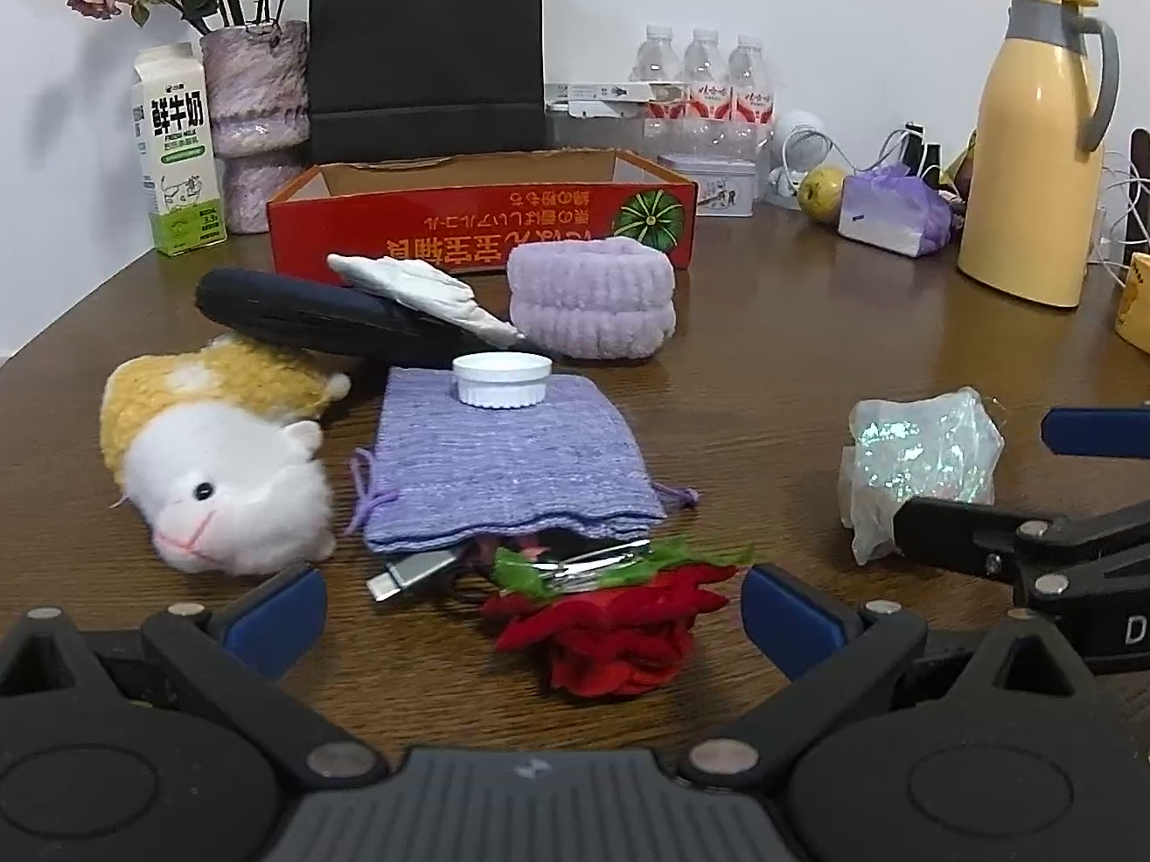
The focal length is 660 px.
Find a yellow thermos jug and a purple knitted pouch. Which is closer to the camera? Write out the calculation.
Yellow thermos jug: pixel (1041, 131), depth ≈ 40.8 cm
Purple knitted pouch: pixel (457, 471), depth ≈ 21.1 cm
Compare the depths: 21.1 < 40.8
Answer: purple knitted pouch
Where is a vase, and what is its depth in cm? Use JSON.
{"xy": [258, 104], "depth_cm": 59.3}
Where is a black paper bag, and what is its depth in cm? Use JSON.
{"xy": [423, 29], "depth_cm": 59.5}
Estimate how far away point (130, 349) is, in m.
0.39
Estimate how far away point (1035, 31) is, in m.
0.39
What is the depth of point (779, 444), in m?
0.28
